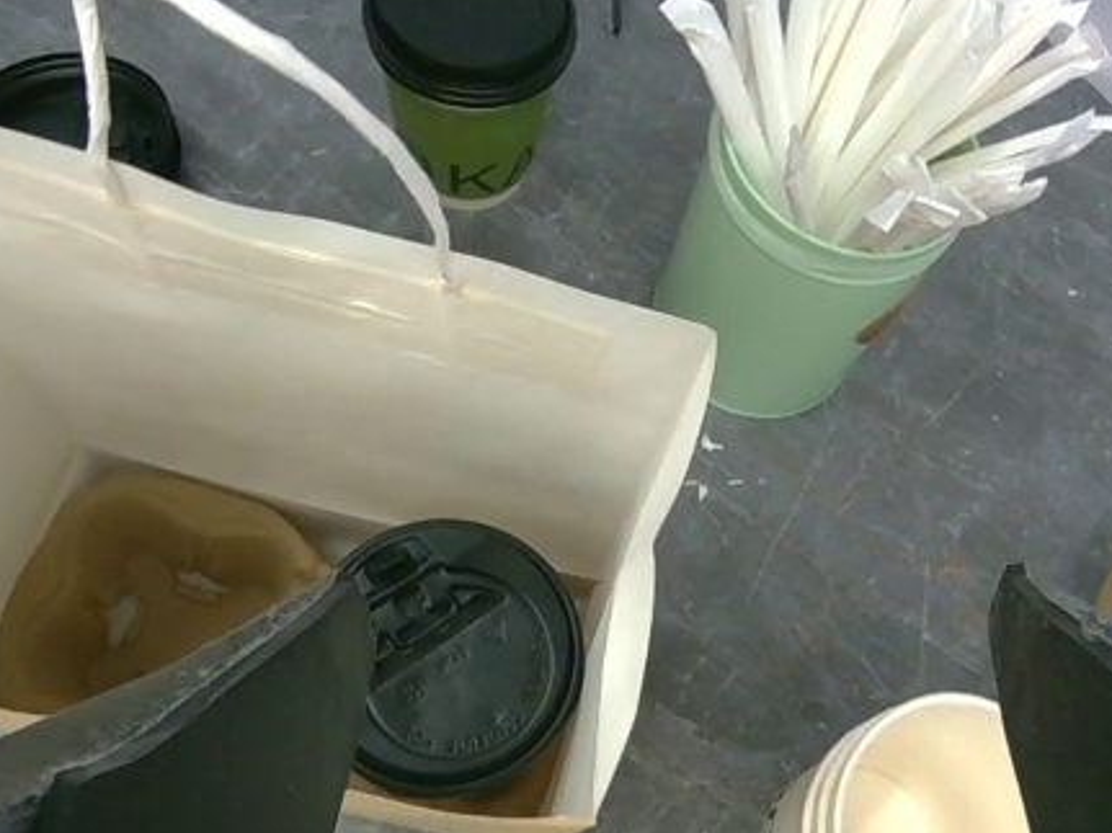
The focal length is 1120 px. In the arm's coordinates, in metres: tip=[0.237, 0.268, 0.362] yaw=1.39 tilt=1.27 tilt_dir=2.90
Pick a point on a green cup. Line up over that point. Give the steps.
Green cup: pixel (798, 297)
Where the gripper would land: (596, 714)
Gap right in the picture ≈ 0.090 m
Gap up in the picture ≈ 0.190 m
Picture right, in the arm's axes = (cos(yaw), sin(yaw)) = (cos(1.39), sin(1.39)) = (0.180, 0.984)
Picture up, in the arm's axes = (-sin(yaw), cos(yaw)) = (-0.984, 0.180)
Move = gap right * picture right + gap up * picture up = 0.090 * (0.180, 0.984) + 0.190 * (-0.984, 0.180) = (-0.171, 0.123) m
New position = tip + move = (0.237, 0.268) + (-0.171, 0.123) = (0.066, 0.391) m
Distance to move = sqrt((-0.171)^2 + 0.123^2) = 0.211 m
Lined up before the move (within 0.02 m)? 0.211 >= 0.02, so no
